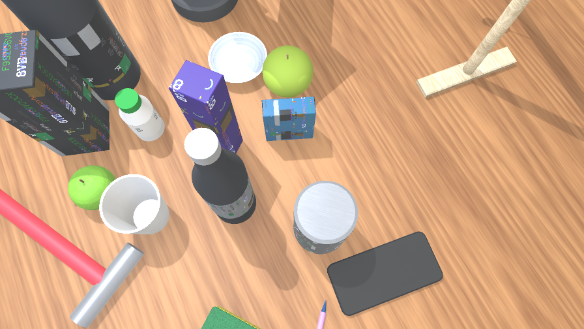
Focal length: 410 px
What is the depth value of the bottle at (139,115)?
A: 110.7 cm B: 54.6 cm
B: 54.6 cm

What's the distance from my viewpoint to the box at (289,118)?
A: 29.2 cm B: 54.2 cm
B: 54.2 cm

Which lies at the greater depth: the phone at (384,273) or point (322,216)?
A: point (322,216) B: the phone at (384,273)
B: the phone at (384,273)

